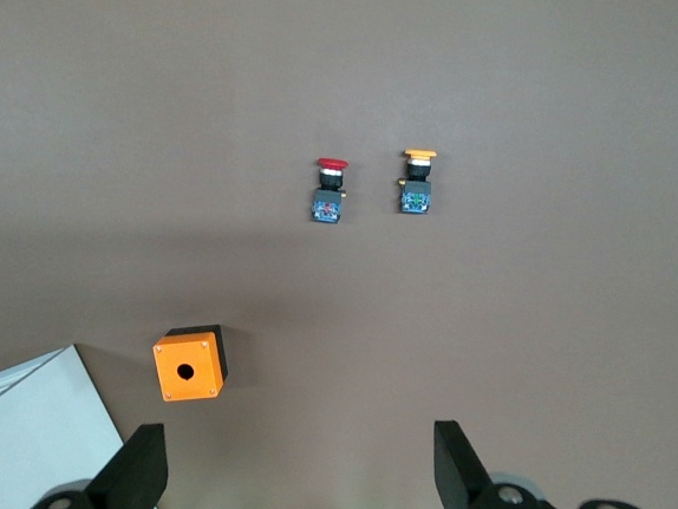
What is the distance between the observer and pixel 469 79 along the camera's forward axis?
22.38 inches

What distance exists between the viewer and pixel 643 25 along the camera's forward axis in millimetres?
558

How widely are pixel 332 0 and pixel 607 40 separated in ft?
1.105

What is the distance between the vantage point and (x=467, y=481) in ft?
0.374

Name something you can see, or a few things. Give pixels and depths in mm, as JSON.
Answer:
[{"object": "button", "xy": [331, 191], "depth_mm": 569}]

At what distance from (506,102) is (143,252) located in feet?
1.663

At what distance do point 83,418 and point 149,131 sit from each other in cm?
38.8

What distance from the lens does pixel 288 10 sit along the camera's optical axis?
1.811 ft

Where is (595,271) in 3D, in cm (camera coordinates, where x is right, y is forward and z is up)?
(34.4, 61.6, -2.2)

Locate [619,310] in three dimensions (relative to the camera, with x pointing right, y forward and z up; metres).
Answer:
(0.383, 0.626, -0.076)

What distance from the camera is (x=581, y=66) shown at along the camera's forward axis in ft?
1.859

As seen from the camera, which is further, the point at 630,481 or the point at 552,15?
the point at 630,481

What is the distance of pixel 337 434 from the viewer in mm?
659

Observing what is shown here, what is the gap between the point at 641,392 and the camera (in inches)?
25.57

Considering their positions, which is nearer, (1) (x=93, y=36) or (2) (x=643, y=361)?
(1) (x=93, y=36)

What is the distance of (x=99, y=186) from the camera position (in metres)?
0.590

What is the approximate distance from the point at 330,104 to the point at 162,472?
0.502 metres
